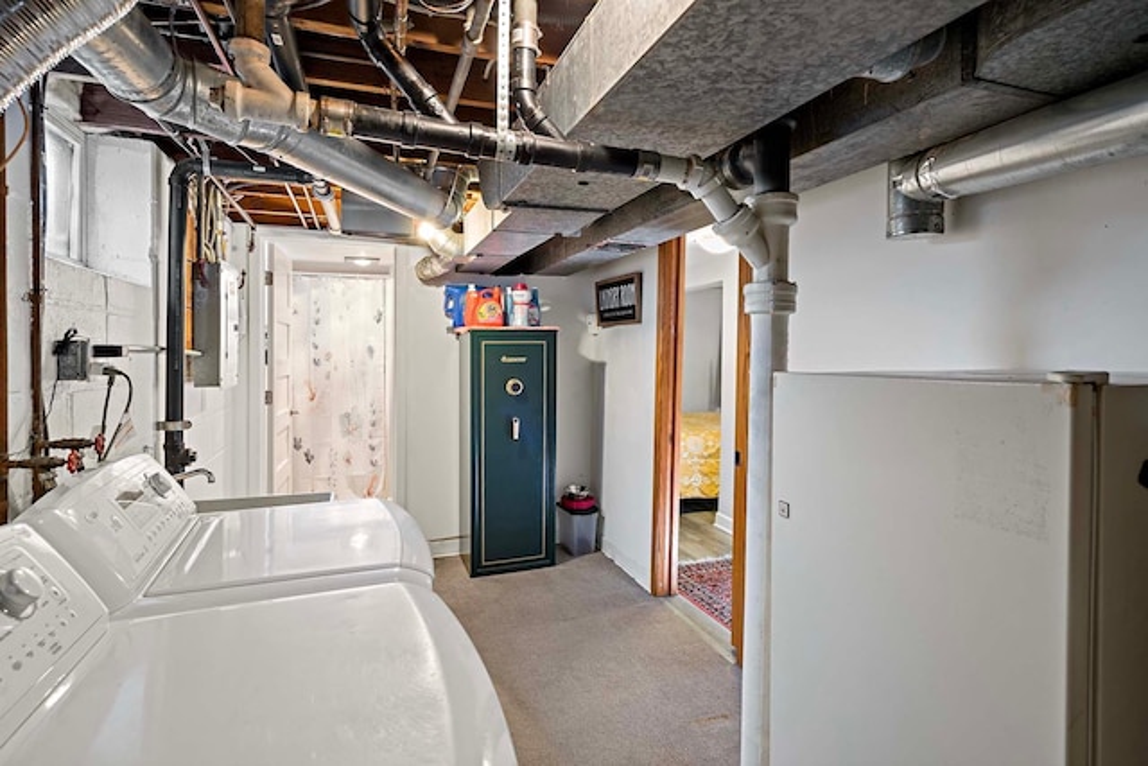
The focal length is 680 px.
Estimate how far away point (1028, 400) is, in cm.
108.3
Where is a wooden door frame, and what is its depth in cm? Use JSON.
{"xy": [675, 424], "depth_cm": 307.3}
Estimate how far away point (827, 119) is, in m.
1.591
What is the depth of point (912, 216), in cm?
165.6
